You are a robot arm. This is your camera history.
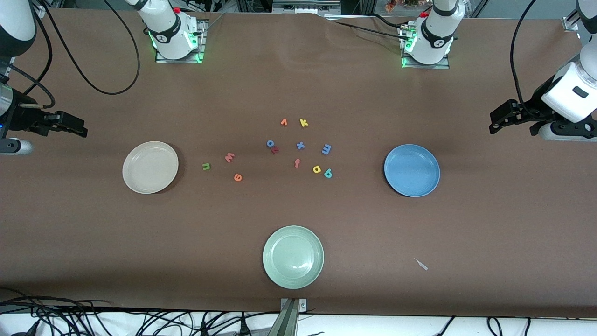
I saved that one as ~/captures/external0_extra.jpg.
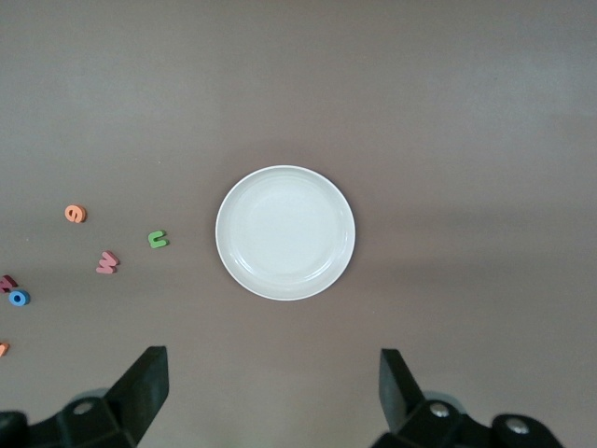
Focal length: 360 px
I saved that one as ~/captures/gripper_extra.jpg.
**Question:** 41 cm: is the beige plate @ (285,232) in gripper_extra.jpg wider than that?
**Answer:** No

